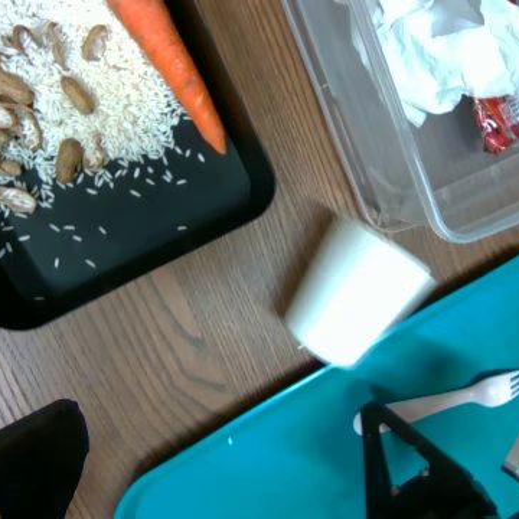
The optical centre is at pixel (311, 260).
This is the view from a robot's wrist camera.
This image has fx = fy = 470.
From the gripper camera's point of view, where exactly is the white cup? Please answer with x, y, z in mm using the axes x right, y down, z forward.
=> (38, 14, 306)
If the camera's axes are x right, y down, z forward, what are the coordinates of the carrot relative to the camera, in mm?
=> (-93, -131, 276)
